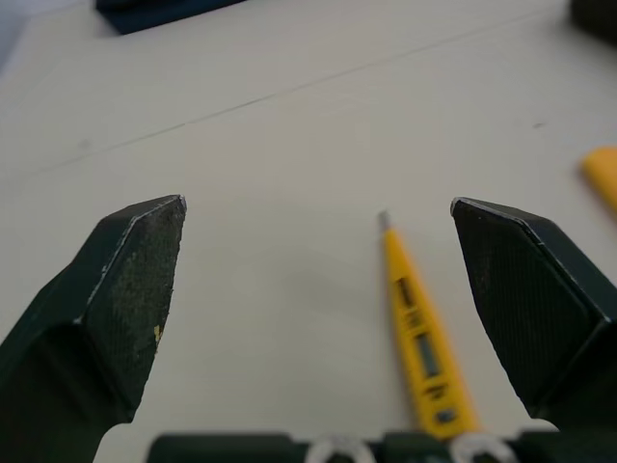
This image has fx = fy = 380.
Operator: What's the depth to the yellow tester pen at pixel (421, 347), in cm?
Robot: 15.8
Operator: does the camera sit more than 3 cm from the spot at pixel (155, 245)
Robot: Yes
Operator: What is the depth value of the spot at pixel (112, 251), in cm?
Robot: 6.3
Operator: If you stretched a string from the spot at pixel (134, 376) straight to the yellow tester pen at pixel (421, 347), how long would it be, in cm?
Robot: 12.2
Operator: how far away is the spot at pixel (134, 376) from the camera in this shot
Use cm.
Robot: 6.7
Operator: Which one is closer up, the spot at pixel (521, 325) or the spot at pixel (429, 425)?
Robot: spot at pixel (521, 325)
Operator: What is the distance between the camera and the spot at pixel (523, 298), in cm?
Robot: 6.8
